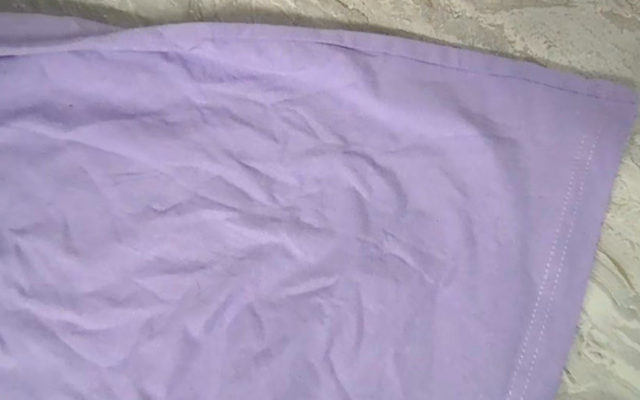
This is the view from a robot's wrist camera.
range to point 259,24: 31.8 cm.
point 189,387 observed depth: 29.3 cm.
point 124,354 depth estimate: 30.1 cm.
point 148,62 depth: 32.6 cm.
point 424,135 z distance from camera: 29.2 cm.
